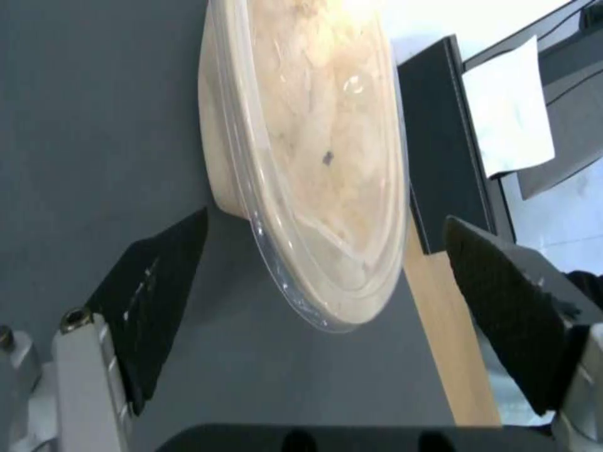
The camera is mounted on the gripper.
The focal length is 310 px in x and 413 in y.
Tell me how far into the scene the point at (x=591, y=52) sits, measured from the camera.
495 mm, roughly.
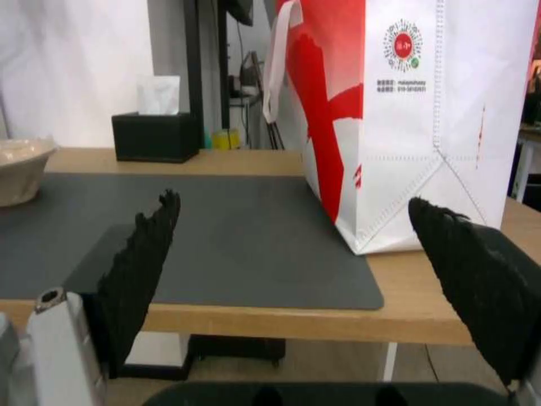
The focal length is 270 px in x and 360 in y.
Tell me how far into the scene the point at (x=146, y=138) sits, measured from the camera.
732 mm, roughly.
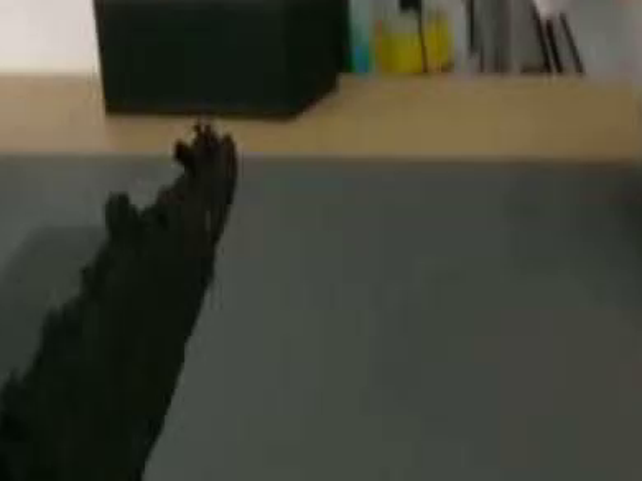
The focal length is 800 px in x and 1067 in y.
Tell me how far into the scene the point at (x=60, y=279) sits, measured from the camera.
91 mm, roughly.
